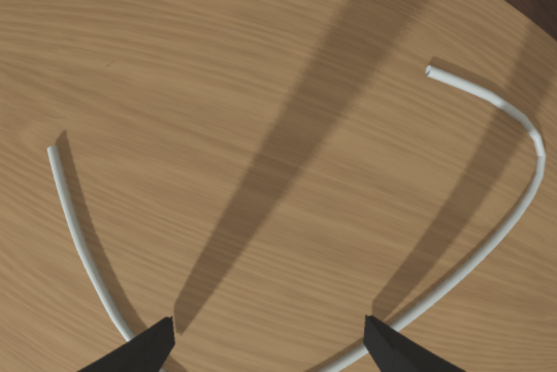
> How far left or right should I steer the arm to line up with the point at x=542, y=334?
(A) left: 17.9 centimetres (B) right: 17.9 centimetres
(B) right: 17.9 centimetres
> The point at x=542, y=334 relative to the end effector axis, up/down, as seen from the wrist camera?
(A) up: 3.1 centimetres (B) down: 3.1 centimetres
(B) down: 3.1 centimetres
